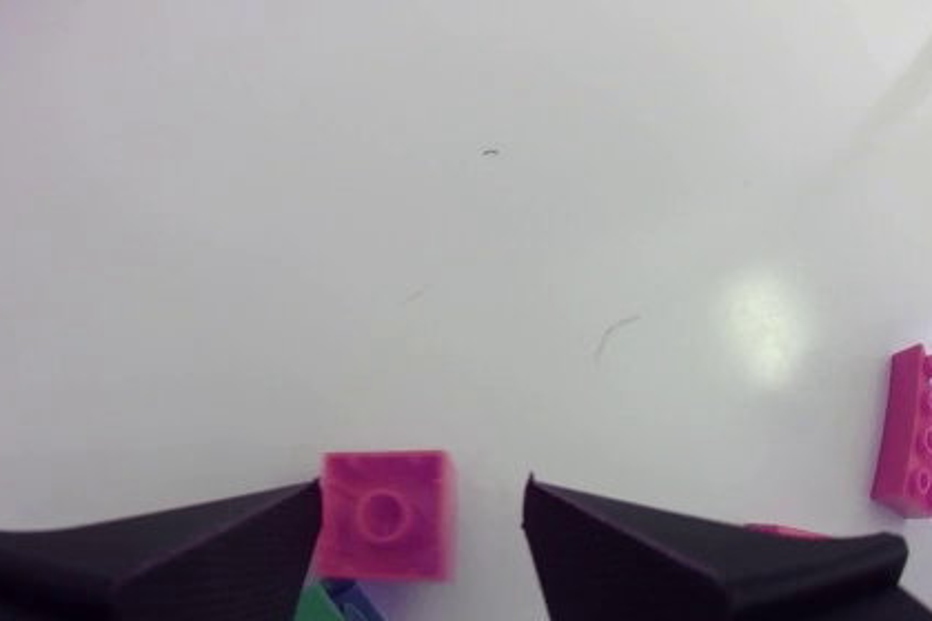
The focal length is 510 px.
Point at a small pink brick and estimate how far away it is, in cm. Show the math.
Location: (389, 489)
Opposite edges: (322, 515), (453, 515)
Apparent size = 453 - 322 = 131 px
Actual size: about 3.2 cm
Distance from the camera = focal length * actual size / apparent size = 510 * 3.2 / 131 = 12.5 cm
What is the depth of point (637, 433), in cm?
14.3
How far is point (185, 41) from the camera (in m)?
0.203
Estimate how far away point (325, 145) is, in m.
0.176
